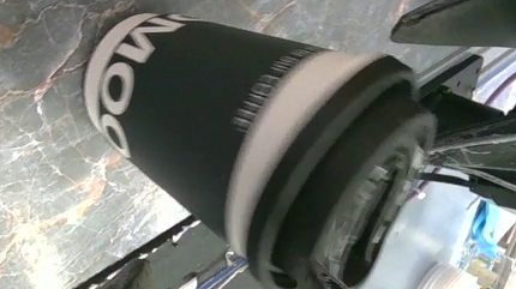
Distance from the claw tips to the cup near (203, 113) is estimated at 0.05 m.
